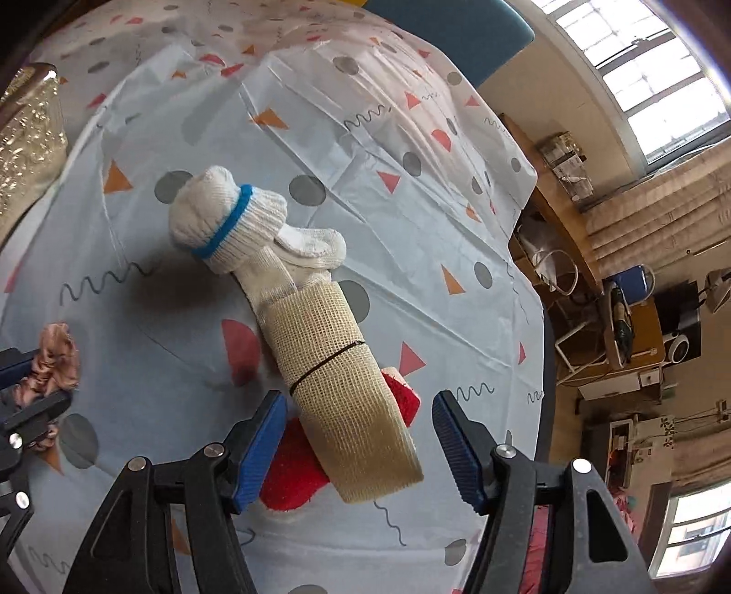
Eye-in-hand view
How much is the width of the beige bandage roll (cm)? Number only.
4.0
